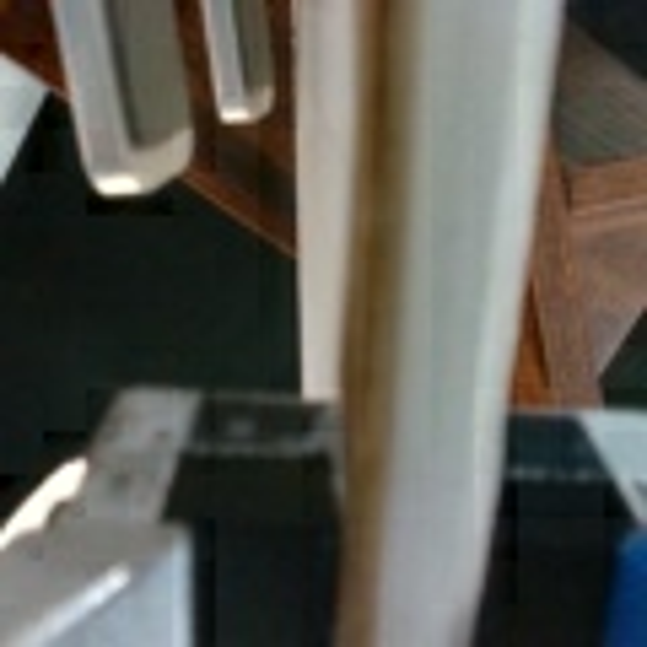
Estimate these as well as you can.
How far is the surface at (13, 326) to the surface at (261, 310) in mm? Around 160 mm, point to point.
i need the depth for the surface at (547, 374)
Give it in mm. The camera is 208 mm from the surface at (547, 374).
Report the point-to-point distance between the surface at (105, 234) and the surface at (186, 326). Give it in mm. My estimate is 80 mm.
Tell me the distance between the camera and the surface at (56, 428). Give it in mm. Depth: 562 mm.
